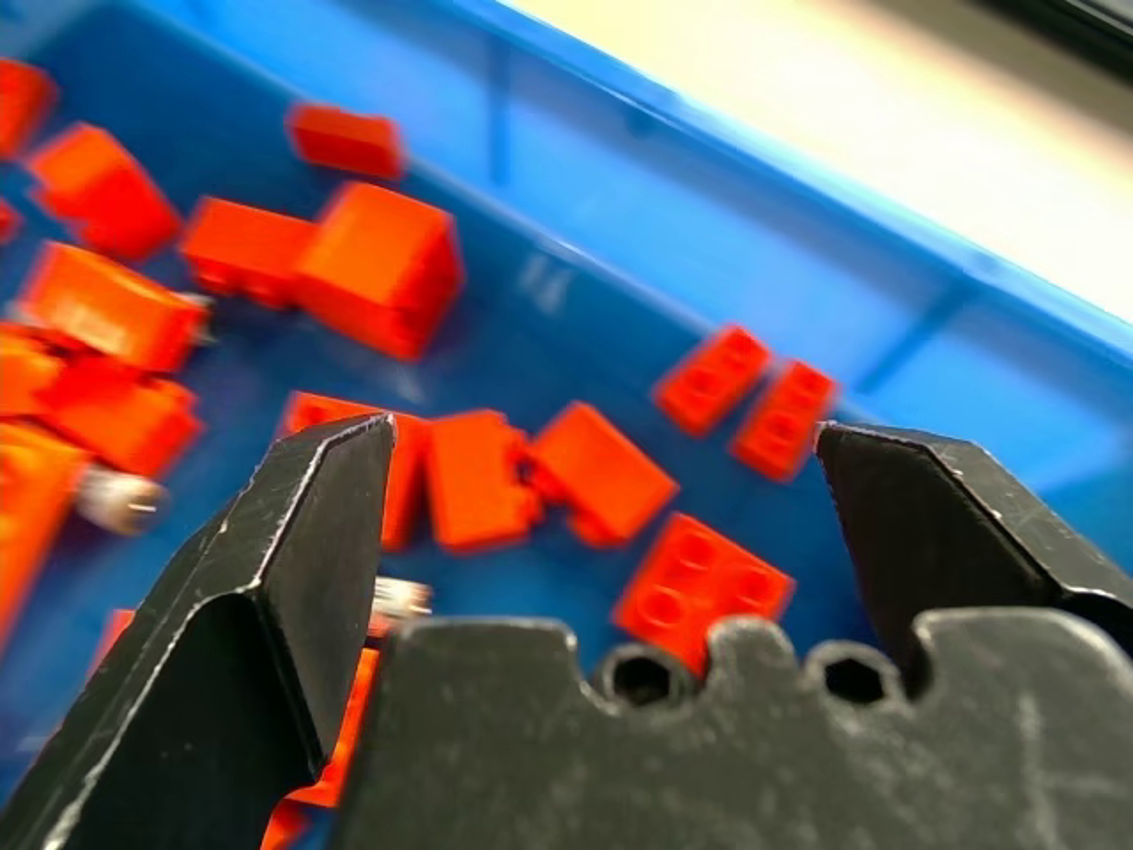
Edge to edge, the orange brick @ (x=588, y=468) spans 0.021 m.
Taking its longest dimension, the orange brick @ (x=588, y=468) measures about 0.032 m.
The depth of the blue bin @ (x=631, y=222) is 0.172 m.
